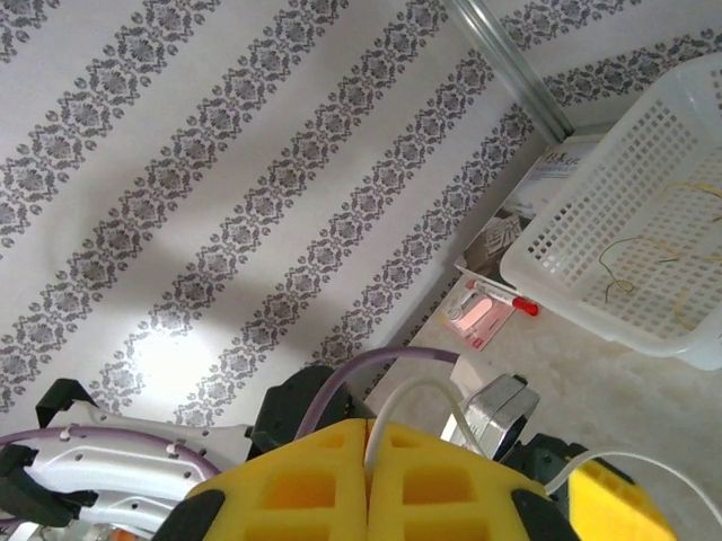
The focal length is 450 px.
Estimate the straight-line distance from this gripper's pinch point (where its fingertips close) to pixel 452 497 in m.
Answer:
0.027

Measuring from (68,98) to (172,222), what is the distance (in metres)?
0.211

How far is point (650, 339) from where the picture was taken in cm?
35.4

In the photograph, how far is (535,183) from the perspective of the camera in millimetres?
732

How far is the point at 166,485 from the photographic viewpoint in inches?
13.13

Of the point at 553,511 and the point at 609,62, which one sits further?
the point at 609,62

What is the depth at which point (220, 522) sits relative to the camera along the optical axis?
0.184 feet

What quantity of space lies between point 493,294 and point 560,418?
228 mm

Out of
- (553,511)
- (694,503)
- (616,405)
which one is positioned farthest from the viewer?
(616,405)

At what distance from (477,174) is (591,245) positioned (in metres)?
0.331

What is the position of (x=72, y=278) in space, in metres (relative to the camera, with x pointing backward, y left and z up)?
(-0.652, 0.427, -0.005)

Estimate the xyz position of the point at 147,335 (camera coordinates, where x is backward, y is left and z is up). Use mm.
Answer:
(-705, 342, -96)

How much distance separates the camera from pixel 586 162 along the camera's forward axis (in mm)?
550

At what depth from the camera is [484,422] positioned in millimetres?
226

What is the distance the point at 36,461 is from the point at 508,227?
2.149 feet

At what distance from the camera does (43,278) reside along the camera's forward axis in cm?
63.9

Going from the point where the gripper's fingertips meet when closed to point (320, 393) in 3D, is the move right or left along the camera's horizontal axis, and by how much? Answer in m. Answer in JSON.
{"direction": "left", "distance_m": 0.023}

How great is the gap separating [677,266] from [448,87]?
485mm

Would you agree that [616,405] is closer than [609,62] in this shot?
Yes

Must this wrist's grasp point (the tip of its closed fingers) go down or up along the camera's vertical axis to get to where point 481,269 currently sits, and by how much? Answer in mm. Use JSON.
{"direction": "up", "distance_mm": 44}

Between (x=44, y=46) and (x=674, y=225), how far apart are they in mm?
828

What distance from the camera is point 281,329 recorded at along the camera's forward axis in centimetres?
77.8

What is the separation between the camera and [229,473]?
6.9cm

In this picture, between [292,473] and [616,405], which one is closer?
[292,473]

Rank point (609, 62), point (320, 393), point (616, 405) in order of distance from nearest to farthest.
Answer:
point (320, 393) → point (616, 405) → point (609, 62)

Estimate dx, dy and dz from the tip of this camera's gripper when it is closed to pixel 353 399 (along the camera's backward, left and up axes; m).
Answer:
(-0.180, 0.005, -0.041)

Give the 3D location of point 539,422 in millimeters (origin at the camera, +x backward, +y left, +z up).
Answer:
(-503, -203, -168)
